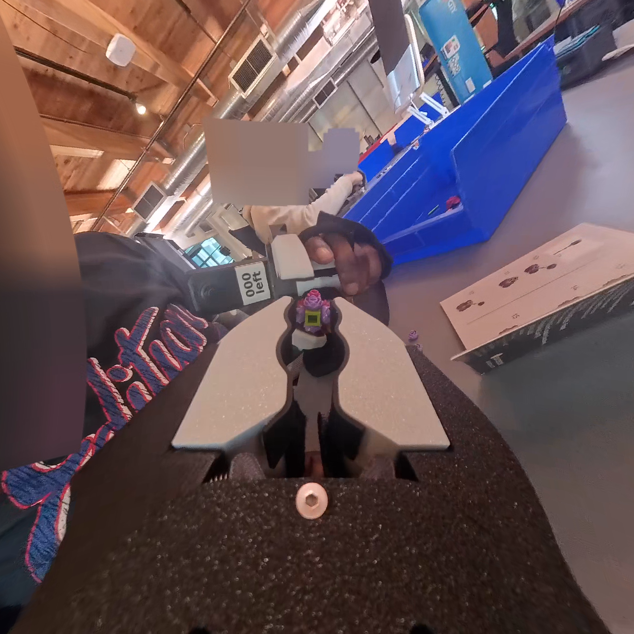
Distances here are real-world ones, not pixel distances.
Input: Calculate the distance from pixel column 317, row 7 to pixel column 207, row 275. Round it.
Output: 517 centimeters
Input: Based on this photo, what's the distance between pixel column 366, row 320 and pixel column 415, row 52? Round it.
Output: 127 centimeters
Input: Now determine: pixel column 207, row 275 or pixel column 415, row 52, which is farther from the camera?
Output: pixel column 415, row 52
